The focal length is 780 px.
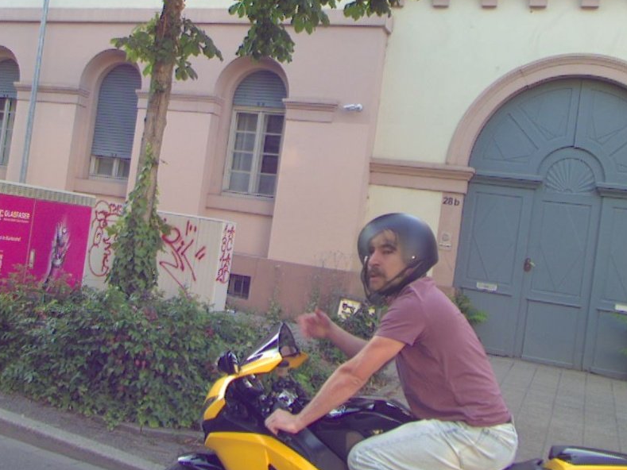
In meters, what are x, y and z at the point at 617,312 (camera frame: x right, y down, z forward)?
(4.02, 0.99, 11.05)

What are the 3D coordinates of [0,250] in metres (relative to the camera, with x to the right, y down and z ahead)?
(-3.06, 0.14, 7.38)

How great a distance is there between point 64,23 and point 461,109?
7050mm

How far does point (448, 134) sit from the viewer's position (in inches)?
460

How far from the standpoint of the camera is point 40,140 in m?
13.6

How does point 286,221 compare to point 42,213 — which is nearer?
point 42,213

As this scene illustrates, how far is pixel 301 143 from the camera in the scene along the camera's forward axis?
39.3 feet

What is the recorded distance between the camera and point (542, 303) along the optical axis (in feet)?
37.5

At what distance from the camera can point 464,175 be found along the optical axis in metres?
11.5

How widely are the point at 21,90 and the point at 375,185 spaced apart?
22.0 ft

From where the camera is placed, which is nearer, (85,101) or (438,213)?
(438,213)

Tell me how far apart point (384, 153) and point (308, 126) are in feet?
3.96

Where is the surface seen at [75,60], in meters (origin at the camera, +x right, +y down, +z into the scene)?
(-4.20, -2.96, 13.39)

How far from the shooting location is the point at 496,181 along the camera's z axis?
11.6 m

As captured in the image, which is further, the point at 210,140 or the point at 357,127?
the point at 210,140

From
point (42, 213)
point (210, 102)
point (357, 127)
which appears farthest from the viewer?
point (210, 102)

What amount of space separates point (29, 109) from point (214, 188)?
396cm

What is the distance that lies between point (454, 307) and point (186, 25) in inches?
176

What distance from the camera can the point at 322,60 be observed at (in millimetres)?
11913

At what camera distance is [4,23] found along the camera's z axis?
13974 millimetres

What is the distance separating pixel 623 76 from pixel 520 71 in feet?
4.29

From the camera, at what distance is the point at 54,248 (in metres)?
8.16

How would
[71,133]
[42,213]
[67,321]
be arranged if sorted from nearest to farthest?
1. [67,321]
2. [42,213]
3. [71,133]
